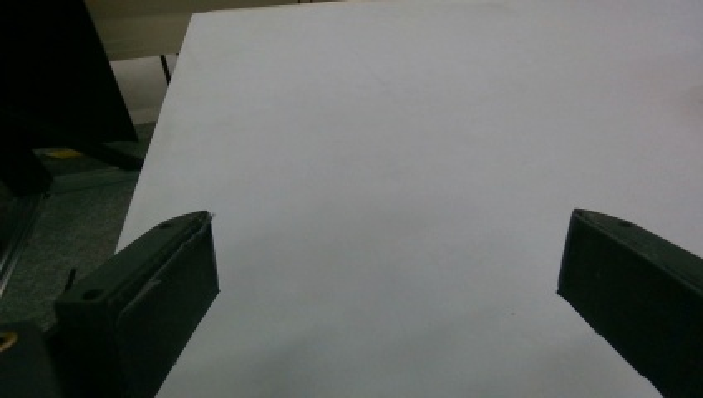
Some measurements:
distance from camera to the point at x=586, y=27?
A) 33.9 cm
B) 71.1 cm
A) 33.9 cm
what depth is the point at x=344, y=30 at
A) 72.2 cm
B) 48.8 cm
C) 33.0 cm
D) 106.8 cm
C) 33.0 cm
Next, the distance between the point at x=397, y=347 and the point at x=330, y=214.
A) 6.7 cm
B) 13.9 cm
A) 6.7 cm
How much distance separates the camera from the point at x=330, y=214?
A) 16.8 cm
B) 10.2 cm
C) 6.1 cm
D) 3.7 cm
A) 16.8 cm
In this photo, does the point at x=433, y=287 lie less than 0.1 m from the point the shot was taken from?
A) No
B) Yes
A) No
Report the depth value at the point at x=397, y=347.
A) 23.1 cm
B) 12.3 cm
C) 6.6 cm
B) 12.3 cm
